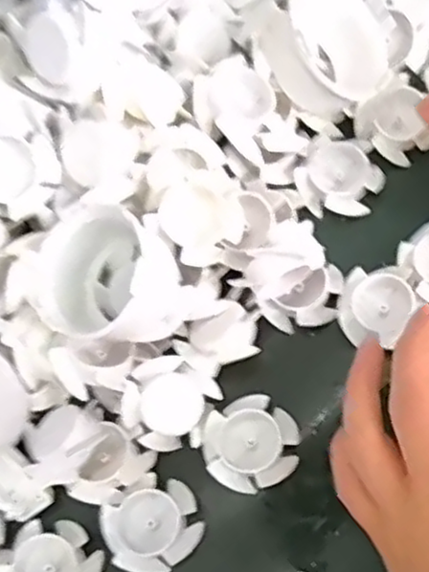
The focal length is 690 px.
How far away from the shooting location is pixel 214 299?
317 mm

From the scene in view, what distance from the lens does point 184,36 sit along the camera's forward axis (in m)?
0.347

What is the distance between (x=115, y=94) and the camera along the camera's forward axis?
319 mm

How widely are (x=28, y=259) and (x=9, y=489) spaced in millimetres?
101

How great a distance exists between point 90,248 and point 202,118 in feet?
0.260

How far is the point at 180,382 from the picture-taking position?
30.5 cm

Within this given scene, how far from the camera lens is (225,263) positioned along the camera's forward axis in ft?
1.047

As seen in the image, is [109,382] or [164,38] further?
[164,38]

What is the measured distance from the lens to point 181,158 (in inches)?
12.62

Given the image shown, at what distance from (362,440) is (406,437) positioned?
0.018 m

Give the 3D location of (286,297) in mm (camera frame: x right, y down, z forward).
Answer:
(34, 6, 327)

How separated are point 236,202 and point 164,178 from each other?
0.033 m

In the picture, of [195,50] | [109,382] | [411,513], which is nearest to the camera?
[411,513]

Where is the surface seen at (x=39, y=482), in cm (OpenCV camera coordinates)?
(-7.4, 8.5, 29.9)

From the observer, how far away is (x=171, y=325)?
1.010 feet

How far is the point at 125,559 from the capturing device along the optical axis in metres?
0.284

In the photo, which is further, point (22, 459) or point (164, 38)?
point (164, 38)

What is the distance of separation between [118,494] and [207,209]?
0.427 feet

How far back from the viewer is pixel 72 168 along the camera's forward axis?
0.324m

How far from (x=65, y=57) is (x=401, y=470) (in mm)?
215

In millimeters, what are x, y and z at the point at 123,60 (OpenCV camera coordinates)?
(-38, -95, 325)

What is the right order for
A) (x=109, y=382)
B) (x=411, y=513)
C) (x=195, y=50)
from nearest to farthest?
(x=411, y=513) → (x=109, y=382) → (x=195, y=50)

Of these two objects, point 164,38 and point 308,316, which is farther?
point 164,38
